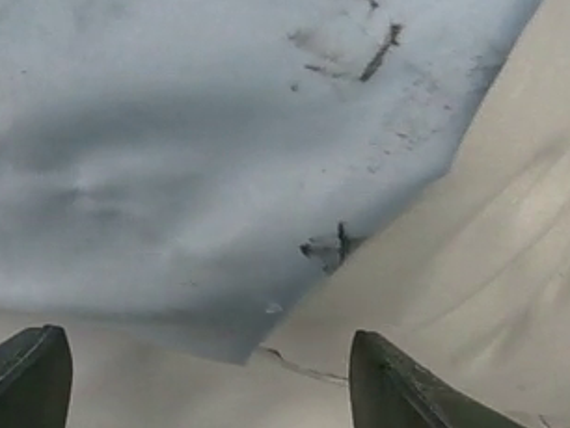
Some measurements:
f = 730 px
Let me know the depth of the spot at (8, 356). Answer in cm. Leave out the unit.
11.7

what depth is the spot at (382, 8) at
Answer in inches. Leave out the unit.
4.3

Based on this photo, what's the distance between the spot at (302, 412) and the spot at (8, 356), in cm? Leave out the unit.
15.9

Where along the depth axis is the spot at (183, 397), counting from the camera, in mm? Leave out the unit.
245

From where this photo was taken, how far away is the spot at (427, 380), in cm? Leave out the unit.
11.1

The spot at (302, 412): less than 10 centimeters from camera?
Nope.

